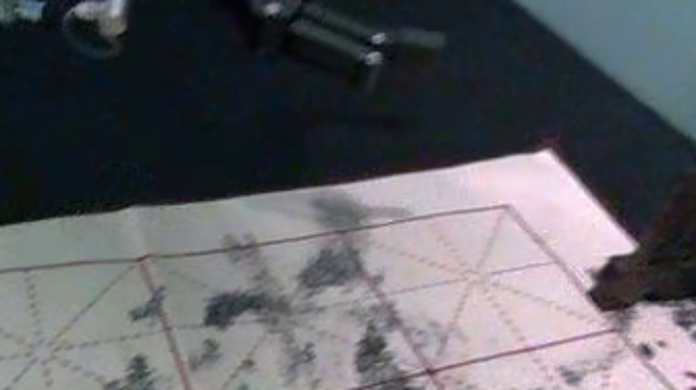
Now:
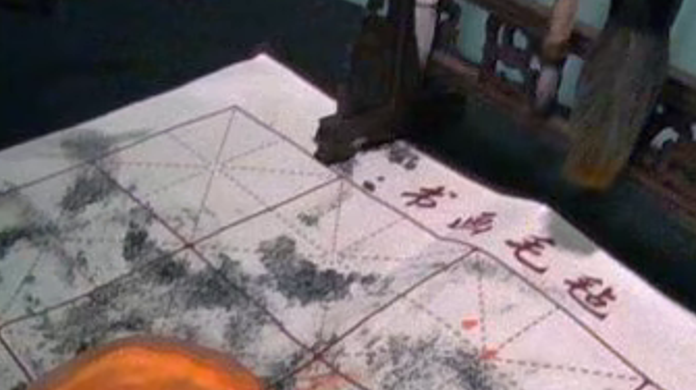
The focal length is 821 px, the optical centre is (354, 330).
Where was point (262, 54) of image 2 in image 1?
[547, 151]
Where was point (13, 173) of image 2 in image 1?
[256, 225]
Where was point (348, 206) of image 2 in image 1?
[619, 371]
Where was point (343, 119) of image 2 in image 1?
[639, 264]
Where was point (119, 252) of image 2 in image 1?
[351, 357]
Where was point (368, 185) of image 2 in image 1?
[646, 349]
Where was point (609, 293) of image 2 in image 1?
out of view
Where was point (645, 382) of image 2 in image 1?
out of view
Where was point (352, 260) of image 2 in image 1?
out of view
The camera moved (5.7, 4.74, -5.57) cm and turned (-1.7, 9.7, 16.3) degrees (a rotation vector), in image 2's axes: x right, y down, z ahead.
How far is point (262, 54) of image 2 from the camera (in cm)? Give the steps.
In image 1: (547, 151)
Lens distortion: small
With the camera's turn undone = (547, 151) rotated by (1.7, -9.7, -16.3) degrees = (347, 102)
Shift in x = 347 - 262 = 85 px
Pixels from centre = 347 - 354 = -7 px
Depth = (focal length * move right - pixels from centre * move ahead) / shift = (821 * 5.7 - (-7) * (-5.57)) / 85 = (4679.7 - 38.99) / 85 = 4640.71 / 85 = 54.6 cm
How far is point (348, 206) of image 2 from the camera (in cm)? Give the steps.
In image 1: (619, 371)
Lens distortion: small
With the camera's turn undone = (619, 371) rotated by (1.7, -9.7, -16.3) degrees = (471, 292)
Shift in x = 471 - 348 = 123 px
Pixels from centre = 471 - 354 = 117 px
Depth = (focal length * move right - pixels from centre * move ahead) / shift = (821 * 5.7 - 117 * (-5.57)) / 123 = (4679.7 - (-651.69)) / 123 = 5331.39 / 123 = 43.3 cm
